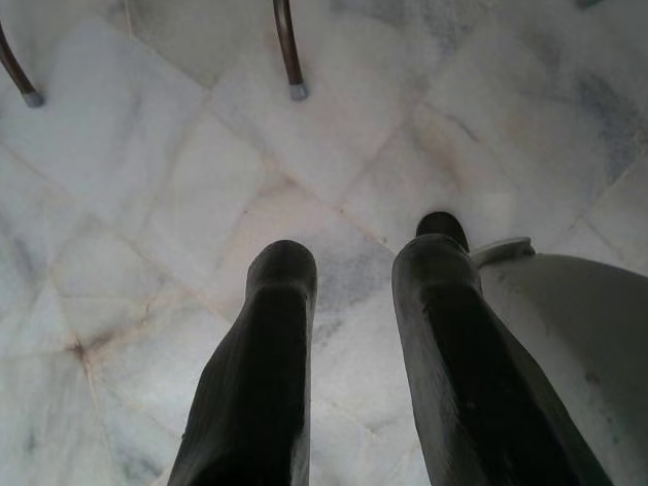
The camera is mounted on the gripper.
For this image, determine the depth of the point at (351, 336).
Around 612 mm
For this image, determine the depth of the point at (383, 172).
Around 584 mm
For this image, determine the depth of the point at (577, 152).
Around 549 mm
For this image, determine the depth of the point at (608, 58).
Around 538 mm
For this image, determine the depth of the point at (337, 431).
Around 630 mm
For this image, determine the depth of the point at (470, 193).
Around 569 mm
